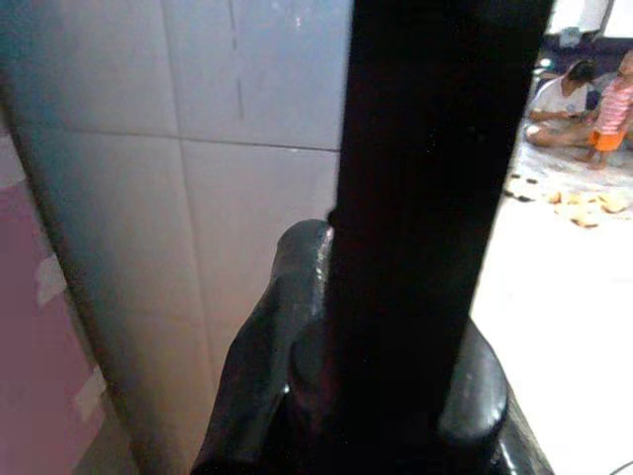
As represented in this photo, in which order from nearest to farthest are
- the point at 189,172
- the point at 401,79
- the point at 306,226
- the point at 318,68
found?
the point at 401,79 → the point at 306,226 → the point at 318,68 → the point at 189,172

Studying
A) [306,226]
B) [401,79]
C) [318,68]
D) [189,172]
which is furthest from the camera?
[189,172]

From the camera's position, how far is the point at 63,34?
0.374 m

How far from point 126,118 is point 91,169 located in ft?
0.263

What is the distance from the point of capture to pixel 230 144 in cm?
39.6

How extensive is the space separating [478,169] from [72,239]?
54.5cm

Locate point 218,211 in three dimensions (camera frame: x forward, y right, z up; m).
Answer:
(0.436, -0.106, 0.026)

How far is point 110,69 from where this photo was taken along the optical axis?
0.382m

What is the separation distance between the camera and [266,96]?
1.202 feet

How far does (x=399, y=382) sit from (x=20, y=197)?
1.243 feet

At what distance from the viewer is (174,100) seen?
38.5 cm

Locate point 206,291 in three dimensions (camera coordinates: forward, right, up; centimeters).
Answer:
(49.5, -13.5, -6.8)

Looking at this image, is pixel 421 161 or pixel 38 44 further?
pixel 38 44

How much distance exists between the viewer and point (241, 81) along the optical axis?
1.196 ft

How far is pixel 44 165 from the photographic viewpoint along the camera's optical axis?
1.473 feet

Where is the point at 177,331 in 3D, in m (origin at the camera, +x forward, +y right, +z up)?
(0.536, -0.185, -0.126)

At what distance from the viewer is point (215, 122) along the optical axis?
0.388 meters

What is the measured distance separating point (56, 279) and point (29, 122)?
0.178 meters

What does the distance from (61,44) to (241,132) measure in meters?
0.184

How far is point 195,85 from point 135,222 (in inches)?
7.08

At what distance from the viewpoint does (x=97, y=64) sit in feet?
1.254

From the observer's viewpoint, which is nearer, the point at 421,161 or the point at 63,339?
the point at 421,161
